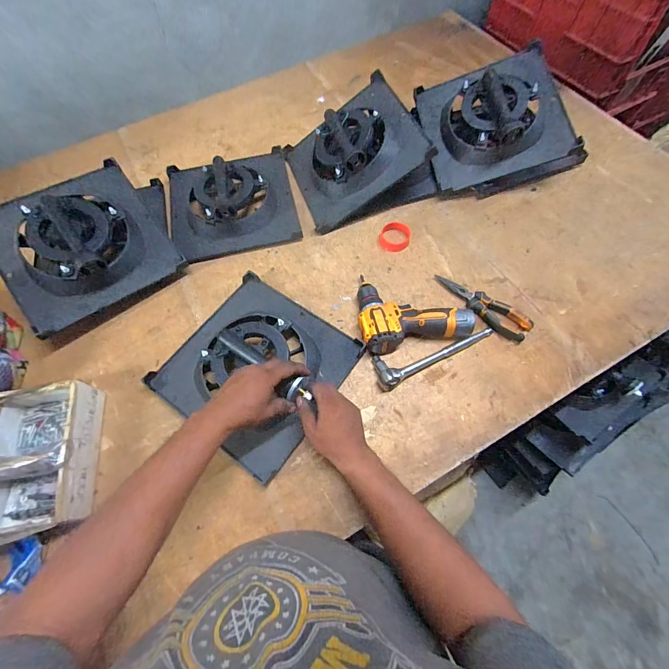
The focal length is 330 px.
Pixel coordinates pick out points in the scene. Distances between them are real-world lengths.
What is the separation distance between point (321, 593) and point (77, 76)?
1182 millimetres

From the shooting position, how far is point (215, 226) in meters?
0.740

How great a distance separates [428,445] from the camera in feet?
1.832

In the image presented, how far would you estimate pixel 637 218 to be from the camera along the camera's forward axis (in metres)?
0.729

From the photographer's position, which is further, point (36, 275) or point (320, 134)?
point (320, 134)

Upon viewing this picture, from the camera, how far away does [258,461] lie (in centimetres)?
54.4

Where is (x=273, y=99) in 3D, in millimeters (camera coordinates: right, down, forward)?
(-180, -697, 963)

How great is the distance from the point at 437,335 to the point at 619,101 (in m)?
1.181

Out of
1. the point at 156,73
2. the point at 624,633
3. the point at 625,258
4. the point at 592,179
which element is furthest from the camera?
the point at 624,633

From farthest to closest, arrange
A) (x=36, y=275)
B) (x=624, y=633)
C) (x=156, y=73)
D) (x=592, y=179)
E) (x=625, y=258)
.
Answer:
(x=624, y=633) → (x=156, y=73) → (x=592, y=179) → (x=625, y=258) → (x=36, y=275)

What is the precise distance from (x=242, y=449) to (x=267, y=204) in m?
0.552

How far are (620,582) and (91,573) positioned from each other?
63.60 inches

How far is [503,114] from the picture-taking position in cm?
66.6

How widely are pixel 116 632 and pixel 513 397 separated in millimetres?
702

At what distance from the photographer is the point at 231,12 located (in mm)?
851

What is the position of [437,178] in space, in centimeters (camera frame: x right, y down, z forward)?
(24.4, -37.0, 77.4)

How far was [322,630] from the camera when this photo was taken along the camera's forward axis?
0.229 m

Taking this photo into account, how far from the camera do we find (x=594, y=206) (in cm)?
74.9

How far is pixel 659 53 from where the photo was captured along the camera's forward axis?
3.107 feet

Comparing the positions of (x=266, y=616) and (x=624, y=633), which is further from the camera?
(x=624, y=633)

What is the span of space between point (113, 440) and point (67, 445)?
80 millimetres

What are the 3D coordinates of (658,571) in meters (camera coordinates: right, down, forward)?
(1.156, 0.846, 1.162)

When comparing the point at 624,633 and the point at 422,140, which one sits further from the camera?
the point at 624,633
